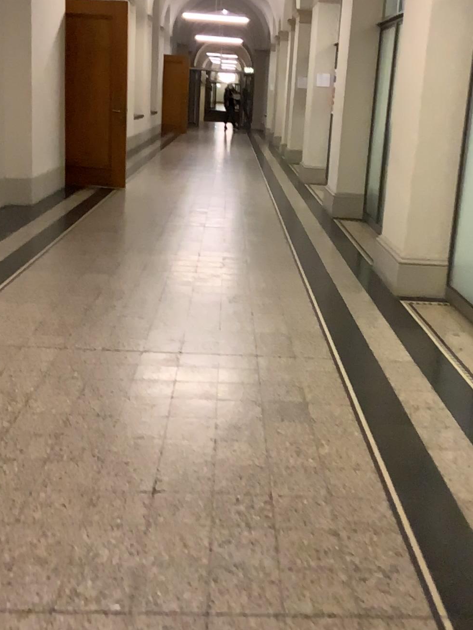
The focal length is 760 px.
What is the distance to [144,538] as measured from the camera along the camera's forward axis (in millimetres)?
2398

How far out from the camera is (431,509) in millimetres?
2621

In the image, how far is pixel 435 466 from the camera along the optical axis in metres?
2.91

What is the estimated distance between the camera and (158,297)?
4960mm

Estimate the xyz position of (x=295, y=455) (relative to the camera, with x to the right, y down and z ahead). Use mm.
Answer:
(226, 538, 2973)

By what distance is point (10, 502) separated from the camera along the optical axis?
256cm

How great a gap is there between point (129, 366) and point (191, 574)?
5.51ft

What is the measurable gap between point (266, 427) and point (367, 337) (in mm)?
1424

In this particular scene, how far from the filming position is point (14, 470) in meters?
2.76

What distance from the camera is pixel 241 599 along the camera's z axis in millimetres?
2145

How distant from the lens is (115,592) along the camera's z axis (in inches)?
84.5

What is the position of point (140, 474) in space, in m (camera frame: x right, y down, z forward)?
(-0.34, 0.56, 2.78)

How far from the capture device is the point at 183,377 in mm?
3708

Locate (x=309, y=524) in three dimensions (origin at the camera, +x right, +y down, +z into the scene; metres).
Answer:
(0.24, 0.67, 2.52)
